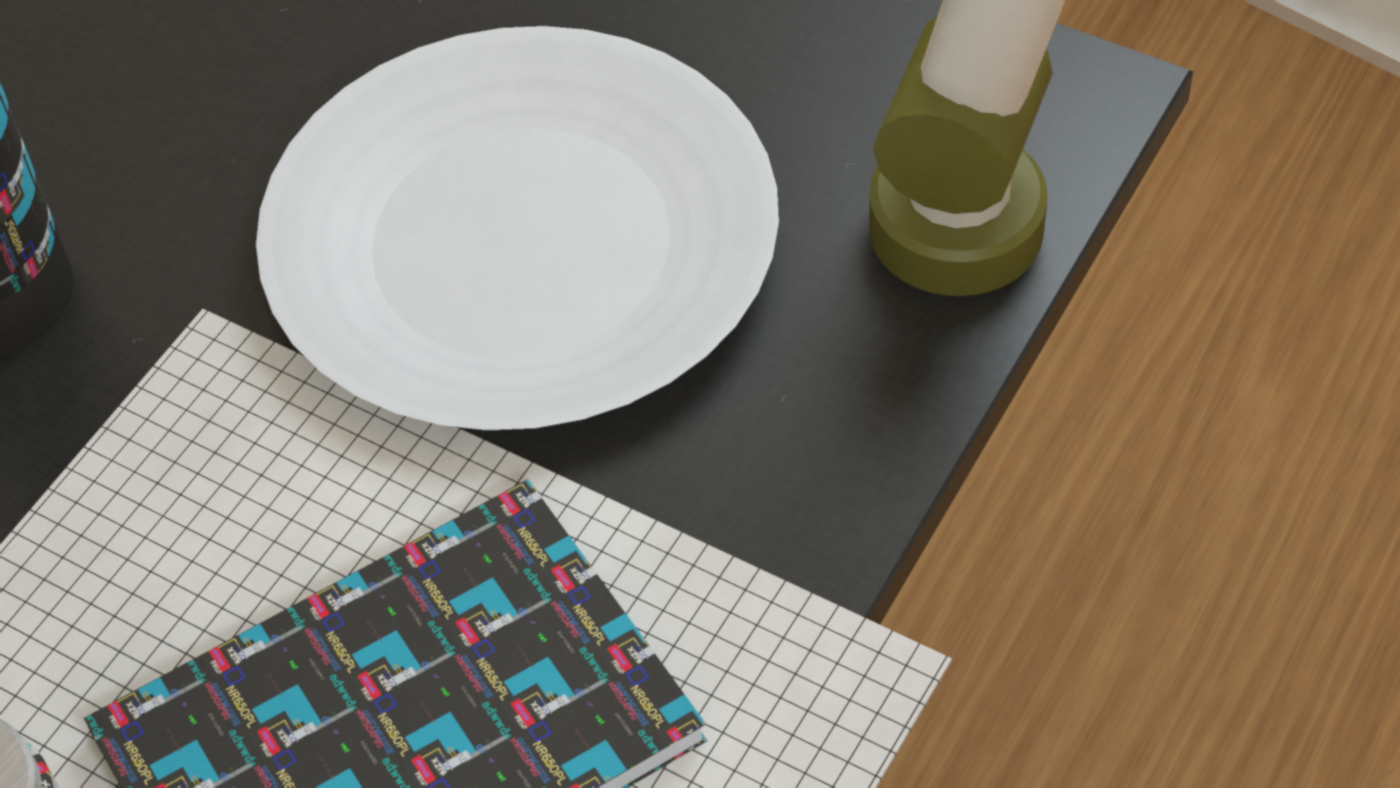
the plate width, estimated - 0.9 feet
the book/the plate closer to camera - the book
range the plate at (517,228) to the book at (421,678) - 0.9 feet
